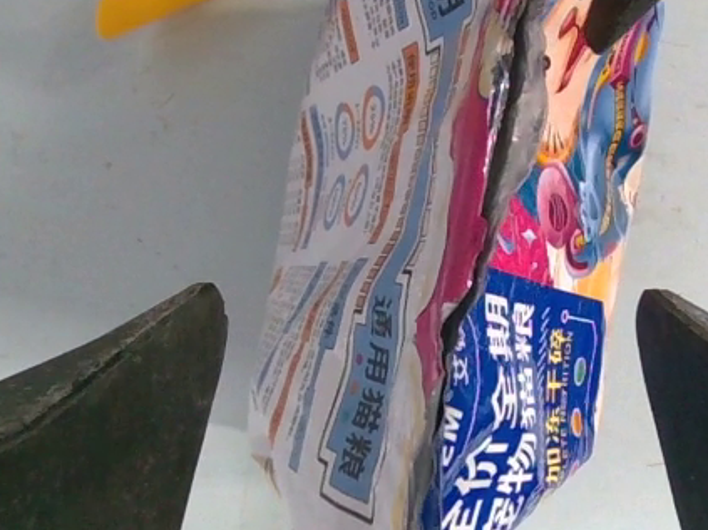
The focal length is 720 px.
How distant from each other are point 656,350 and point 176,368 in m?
0.087

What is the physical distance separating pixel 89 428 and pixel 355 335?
0.120 metres

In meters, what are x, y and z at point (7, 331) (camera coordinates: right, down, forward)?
(-0.229, 0.044, 0.511)

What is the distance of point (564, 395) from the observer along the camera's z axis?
10.60 inches

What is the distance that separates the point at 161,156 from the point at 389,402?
35.4cm

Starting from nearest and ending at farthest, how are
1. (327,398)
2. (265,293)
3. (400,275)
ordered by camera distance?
1. (400,275)
2. (327,398)
3. (265,293)

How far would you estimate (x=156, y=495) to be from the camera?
0.120 m

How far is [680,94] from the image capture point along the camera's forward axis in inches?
16.68

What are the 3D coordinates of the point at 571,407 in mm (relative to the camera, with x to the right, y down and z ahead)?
(85, 55, 276)

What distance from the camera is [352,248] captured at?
260 mm

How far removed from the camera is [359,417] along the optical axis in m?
0.203

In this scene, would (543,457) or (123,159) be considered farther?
(123,159)

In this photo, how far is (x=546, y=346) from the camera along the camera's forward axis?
0.255 m

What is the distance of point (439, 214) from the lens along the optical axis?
17.3cm

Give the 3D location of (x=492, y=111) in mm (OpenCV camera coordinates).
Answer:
(31, -34, 155)

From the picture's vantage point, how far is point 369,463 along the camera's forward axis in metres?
0.193

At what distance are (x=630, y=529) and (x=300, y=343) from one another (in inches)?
10.71

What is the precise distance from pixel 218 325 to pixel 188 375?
0.020m

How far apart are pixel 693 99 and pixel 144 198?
362 millimetres

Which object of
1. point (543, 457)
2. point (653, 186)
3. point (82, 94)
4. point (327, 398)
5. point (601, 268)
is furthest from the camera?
point (82, 94)

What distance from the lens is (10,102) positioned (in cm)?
52.5

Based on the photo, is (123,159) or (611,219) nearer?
(611,219)

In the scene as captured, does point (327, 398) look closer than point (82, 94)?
Yes
